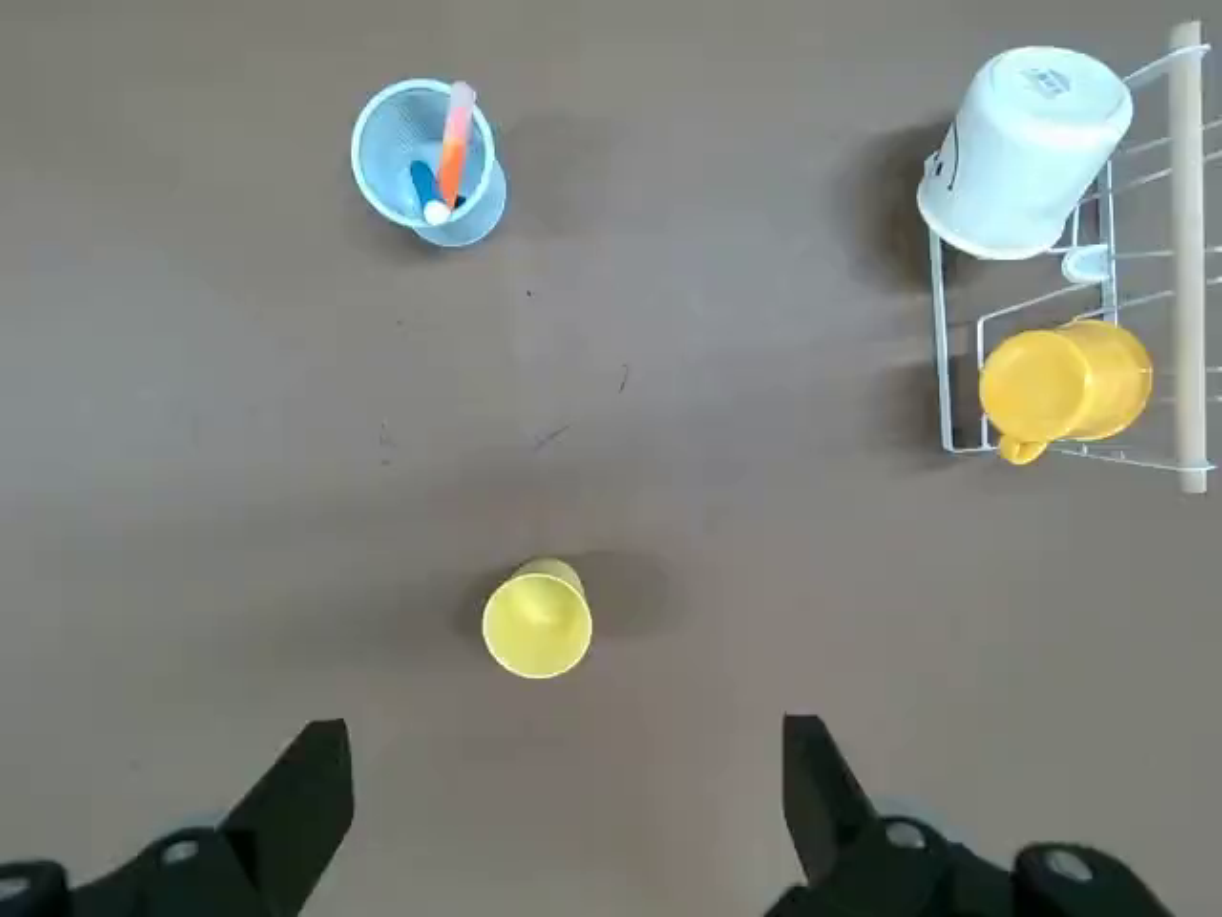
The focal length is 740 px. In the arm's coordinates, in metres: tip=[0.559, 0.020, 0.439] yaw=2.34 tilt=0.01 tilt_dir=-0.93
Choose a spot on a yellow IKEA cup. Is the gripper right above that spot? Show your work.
Yellow IKEA cup: pixel (1075, 381)
Spot straight below the gripper: (612, 468)
Error right in the image ≈ 0.263 m
Error up in the image ≈ 0.068 m
Image right, in the arm's axes = (cos(yaw), sin(yaw)) = (cos(2.34), sin(2.34)) = (-0.696, 0.718)
Image up, in the arm's axes = (-sin(yaw), cos(yaw)) = (-0.718, -0.696)
Move = error right · image right + error up · image up = 0.263 · (-0.696, 0.718) + 0.068 · (-0.718, -0.696) = (-0.232, 0.142) m
New position = tip + move = (0.559, 0.020) + (-0.232, 0.142) = (0.327, 0.162) m
Distance to move = √((-0.232)² + 0.142²) = 0.272 m
Lined up (within 0.02 m)? 0.272 ≥ 0.02, so no
